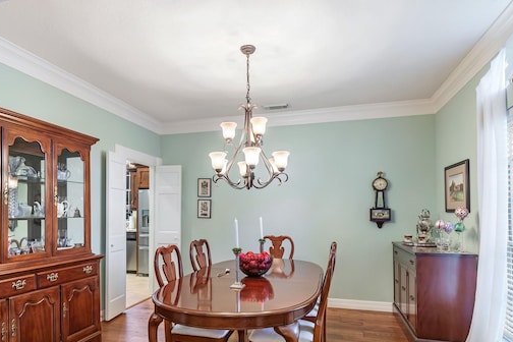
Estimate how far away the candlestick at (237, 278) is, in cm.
247.5
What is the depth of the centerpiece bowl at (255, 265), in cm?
281.8
